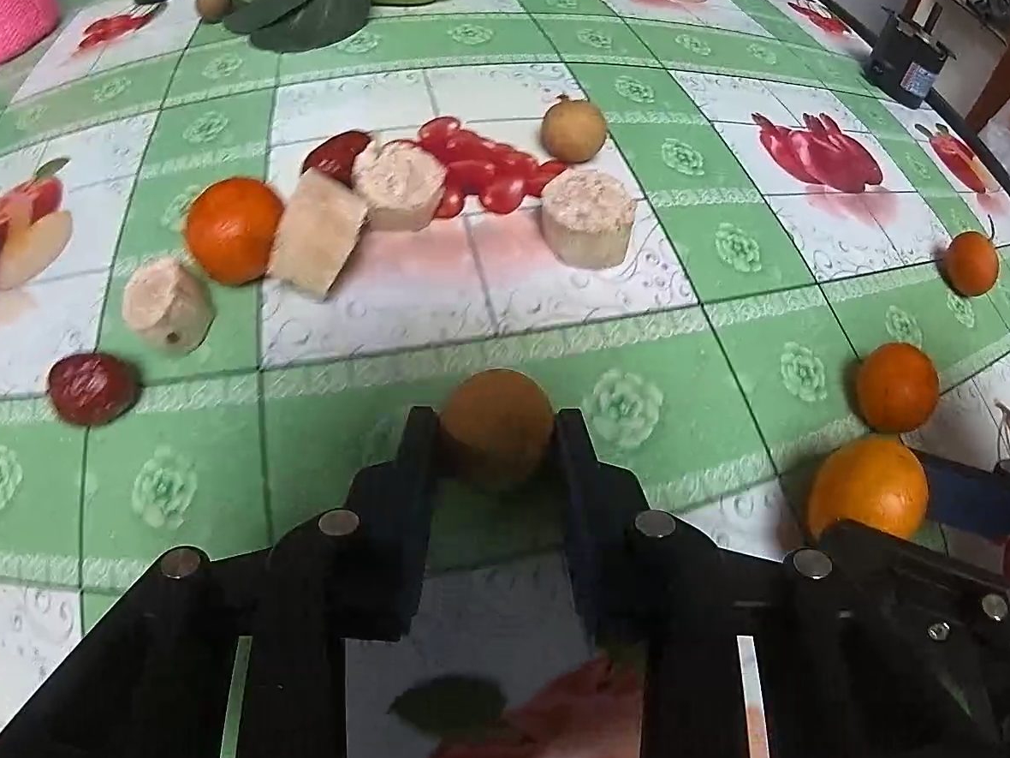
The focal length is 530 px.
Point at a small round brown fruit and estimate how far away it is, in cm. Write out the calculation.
Pixel: (496, 414)
Endpoints: (479, 372), (519, 486)
Span in the image = sqrt((519 - 479)^2 + (486 - 372)^2) = 121 px
Real span: about 2.7 cm
Distance from the camera = focal length * real span / span in the image = 530 * 2.7 / 121 = 11.8 cm
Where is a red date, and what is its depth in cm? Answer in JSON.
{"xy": [93, 388], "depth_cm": 11.2}
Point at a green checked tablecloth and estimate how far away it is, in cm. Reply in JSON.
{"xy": [713, 342], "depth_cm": 15.6}
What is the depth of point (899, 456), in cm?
9.8
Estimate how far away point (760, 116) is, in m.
0.24
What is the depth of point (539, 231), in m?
0.17
